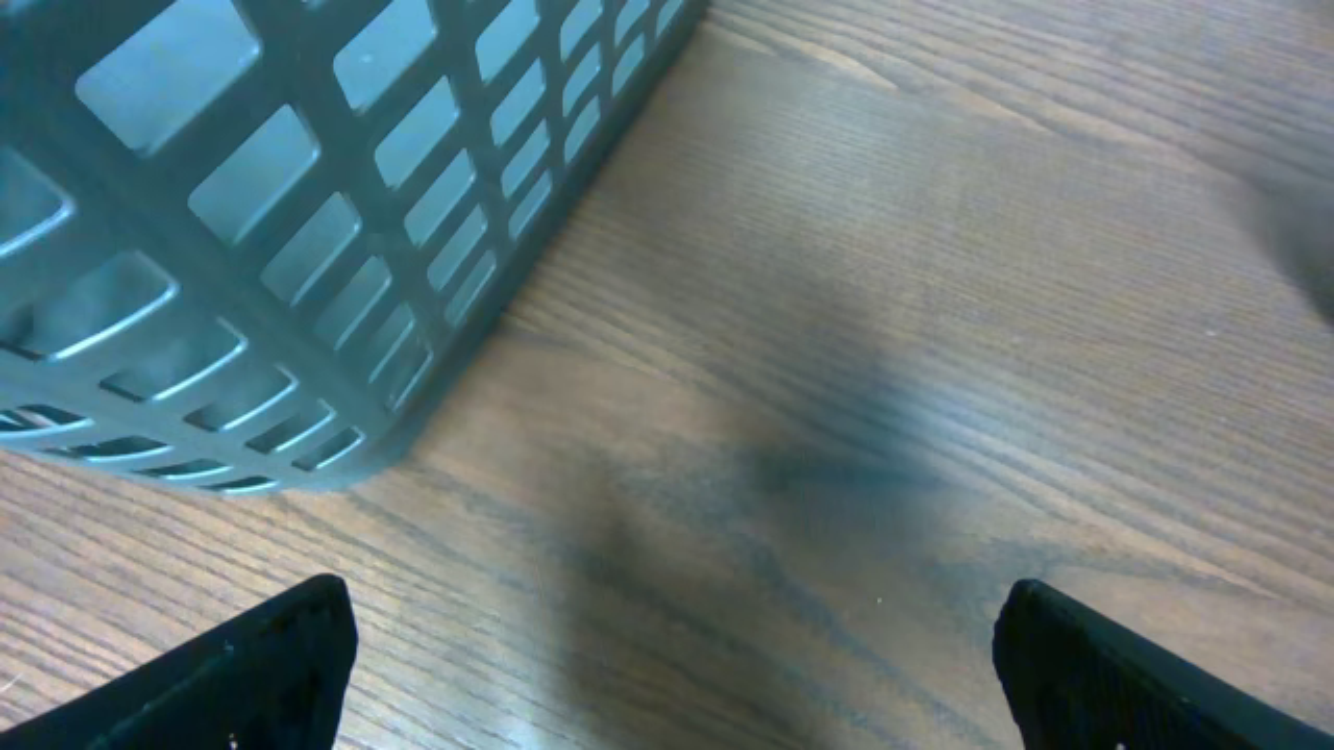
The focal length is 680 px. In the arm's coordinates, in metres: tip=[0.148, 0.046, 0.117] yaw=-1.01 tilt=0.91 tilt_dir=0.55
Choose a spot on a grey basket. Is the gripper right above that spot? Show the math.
Grey basket: pixel (182, 246)
Spot straight below the gripper: (658, 665)
Error right in the picture ≈ -0.075 m
Error up in the picture ≈ 0.051 m
Picture right, in the arm's axes = (cos(yaw), sin(yaw)) = (cos(-1.01), sin(-1.01)) = (0.532, -0.847)
Picture up, in the arm's axes = (-sin(yaw), cos(yaw)) = (0.847, 0.532)
Move = error right * picture right + error up * picture up = -0.075 * (0.532, -0.847) + 0.051 * (0.847, 0.532) = (0.003, 0.091) m
Goal = tip + move = (0.148, 0.046) + (0.003, 0.091) = (0.151, 0.137) m
Distance to move = sqrt(0.003^2 + 0.091^2) = 0.091 m
Lined up (within 0.02 m)? 0.091 >= 0.02, so no
